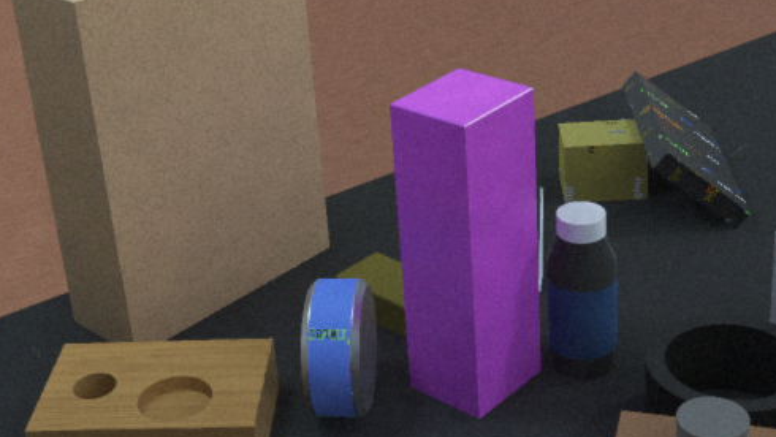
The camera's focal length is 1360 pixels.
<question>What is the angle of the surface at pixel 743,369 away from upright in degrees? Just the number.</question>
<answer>0</answer>
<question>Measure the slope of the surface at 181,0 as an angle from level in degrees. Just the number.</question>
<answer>90</answer>
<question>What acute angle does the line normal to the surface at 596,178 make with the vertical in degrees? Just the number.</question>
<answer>90</answer>
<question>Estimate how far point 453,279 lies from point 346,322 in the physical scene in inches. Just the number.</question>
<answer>2.7</answer>
